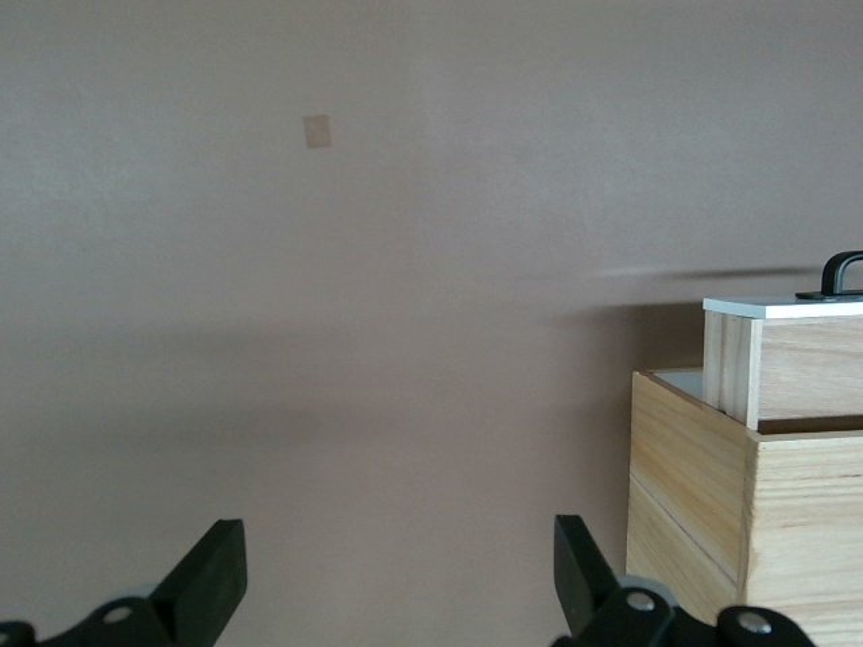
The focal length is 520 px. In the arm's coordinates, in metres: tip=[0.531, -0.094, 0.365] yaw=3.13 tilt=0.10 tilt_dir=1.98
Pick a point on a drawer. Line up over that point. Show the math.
Drawer: pixel (796, 365)
Going straight down, the gripper lands at: (410, 325)
Offset right in the image ≈ 0.275 m
Offset up in the image ≈ -0.006 m
Image right, in the arm's axes = (cos(yaw), sin(yaw)) = (cos(3.13), sin(3.13)) = (-1.000, 0.012)
Image up, in the arm's axes = (-sin(yaw), cos(yaw)) = (-0.012, -1.000)
Move = offset right × image right + offset up × image up = 0.275 × (-1.000, 0.012) + (-0.006) × (-0.012, -1.000) = (-0.275, 0.009) m
Goal = tip + move = (0.531, -0.094) + (-0.275, 0.009) = (0.256, -0.085) m
Length of the move = √((-0.275)² + 0.009²) = 0.275 m
Lined up to begin with (within 0.02 m)? 0.275 ≥ 0.02, so no
